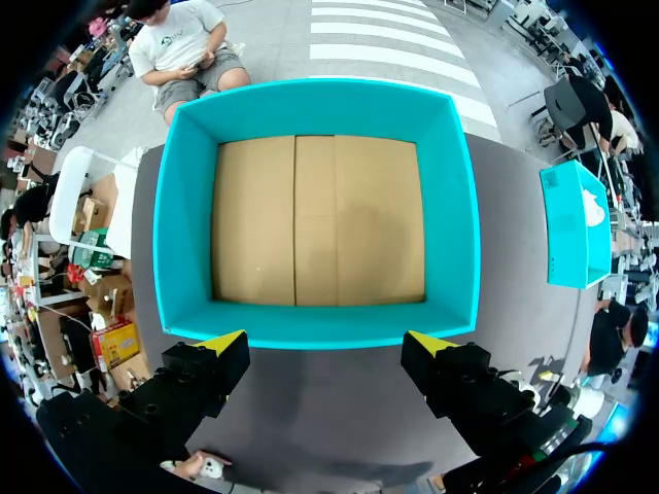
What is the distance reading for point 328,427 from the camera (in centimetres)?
34.0

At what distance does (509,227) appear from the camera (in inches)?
13.48

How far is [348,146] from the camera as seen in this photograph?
1.086 ft

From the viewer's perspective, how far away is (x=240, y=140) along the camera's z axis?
32.8 centimetres

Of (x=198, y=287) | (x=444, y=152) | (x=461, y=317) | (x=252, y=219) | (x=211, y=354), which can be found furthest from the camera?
(x=252, y=219)

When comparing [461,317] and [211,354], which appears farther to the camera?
[461,317]

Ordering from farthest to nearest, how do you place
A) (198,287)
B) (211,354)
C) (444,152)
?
(198,287) > (444,152) > (211,354)

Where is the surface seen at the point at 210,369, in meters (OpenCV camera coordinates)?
(-0.046, 0.046, 0.067)

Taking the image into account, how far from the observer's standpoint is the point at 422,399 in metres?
0.34

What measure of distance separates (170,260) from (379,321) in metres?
0.27

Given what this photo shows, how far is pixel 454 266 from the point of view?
9.68 inches

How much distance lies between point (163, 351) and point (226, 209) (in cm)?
34.6

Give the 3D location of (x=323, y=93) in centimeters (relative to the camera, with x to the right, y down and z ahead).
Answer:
(-0.5, -20.0, 22.1)

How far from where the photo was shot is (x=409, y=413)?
0.34m

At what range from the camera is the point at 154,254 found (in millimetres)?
197

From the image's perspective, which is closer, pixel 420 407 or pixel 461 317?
pixel 461 317

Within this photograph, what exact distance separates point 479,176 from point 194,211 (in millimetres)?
517

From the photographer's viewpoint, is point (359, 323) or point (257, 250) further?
point (257, 250)

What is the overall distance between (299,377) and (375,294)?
0.20 meters

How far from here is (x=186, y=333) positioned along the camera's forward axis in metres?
0.20

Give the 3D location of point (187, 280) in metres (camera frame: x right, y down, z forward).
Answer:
(-0.197, 0.040, 0.261)

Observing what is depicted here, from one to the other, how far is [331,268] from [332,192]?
0.12m

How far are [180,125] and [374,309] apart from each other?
0.38 meters
